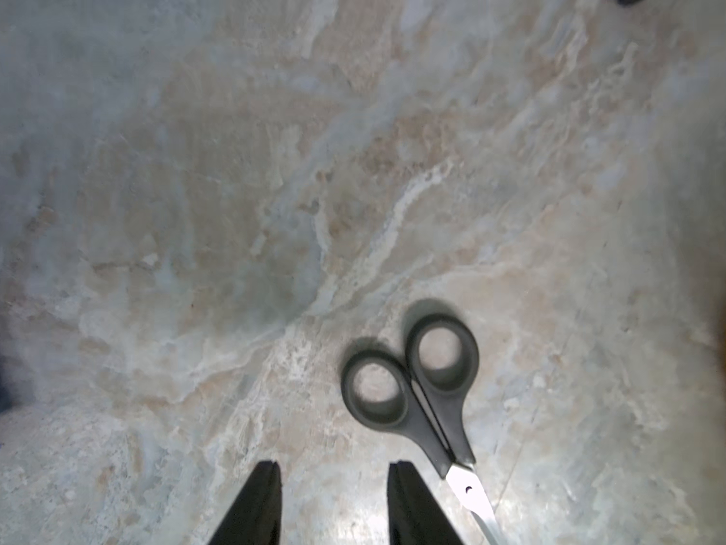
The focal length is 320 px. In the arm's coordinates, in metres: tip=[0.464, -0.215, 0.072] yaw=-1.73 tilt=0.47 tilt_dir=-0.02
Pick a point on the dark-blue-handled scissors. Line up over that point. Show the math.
Dark-blue-handled scissors: pixel (398, 416)
Spot straight below the gripper: (342, 405)
Gap right in the image ≈ 0.027 m
Gap up in the image ≈ -0.004 m
Image right, in the arm's axes = (cos(yaw), sin(yaw)) = (cos(-1.73), sin(-1.73)) = (-0.159, -0.987)
Image up, in the arm's axes = (-sin(yaw), cos(yaw)) = (0.987, -0.159)
Move = gap right · image right + gap up · image up = 0.027 · (-0.159, -0.987) + (-0.004) · (0.987, -0.159) = (-0.008, -0.026) m
Target = tip + move = (0.464, -0.215) + (-0.008, -0.026) = (0.456, -0.241) m
Length of the move = √((-0.008)² + (-0.026)²) = 0.027 m
Lined up to begin with (within 0.02 m)? 0.027 ≥ 0.02, so no
